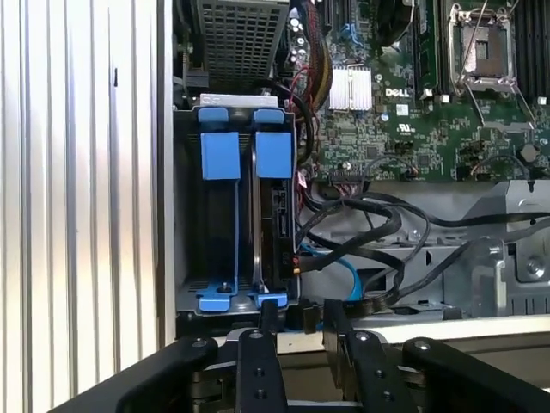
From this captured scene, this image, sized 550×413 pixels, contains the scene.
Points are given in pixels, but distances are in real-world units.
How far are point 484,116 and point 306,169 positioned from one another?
21.1 cm

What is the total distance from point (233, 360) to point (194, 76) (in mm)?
167

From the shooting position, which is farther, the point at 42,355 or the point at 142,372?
the point at 42,355

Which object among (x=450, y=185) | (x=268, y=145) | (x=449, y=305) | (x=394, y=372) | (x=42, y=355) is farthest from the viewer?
(x=450, y=185)

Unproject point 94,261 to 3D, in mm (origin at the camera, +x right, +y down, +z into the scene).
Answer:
(-170, 48, 320)

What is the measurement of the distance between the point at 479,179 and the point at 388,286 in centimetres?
19.3

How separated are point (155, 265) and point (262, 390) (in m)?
0.28

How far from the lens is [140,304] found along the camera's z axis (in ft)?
1.07

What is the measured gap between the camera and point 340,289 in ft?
0.84

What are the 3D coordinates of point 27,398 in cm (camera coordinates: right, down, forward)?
(-22.3, 16.9, 30.4)

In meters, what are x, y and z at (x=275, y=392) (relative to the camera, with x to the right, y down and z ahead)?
(0.000, 0.041, 0.076)

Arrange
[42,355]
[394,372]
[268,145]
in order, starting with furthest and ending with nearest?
[42,355], [268,145], [394,372]

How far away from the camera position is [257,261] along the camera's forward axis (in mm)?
199

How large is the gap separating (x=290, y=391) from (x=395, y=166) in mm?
252

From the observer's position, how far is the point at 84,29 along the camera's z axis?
330 millimetres

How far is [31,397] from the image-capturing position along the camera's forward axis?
30.4cm

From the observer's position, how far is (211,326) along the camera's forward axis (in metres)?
0.18

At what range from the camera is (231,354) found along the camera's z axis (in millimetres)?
102

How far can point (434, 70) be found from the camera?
32.7 cm

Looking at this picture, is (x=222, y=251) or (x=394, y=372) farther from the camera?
(x=222, y=251)

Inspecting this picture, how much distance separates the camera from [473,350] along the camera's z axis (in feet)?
0.64

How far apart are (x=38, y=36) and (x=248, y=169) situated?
0.28 metres

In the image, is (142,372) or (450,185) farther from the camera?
(450,185)
